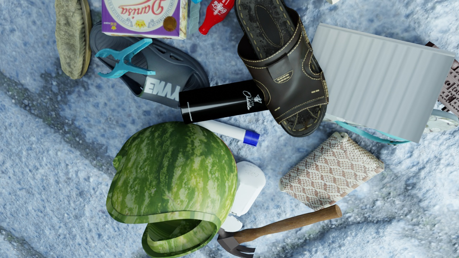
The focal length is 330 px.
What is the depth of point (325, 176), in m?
0.655
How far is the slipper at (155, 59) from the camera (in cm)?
63.0
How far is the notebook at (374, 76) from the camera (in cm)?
53.6
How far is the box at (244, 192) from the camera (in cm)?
73.0
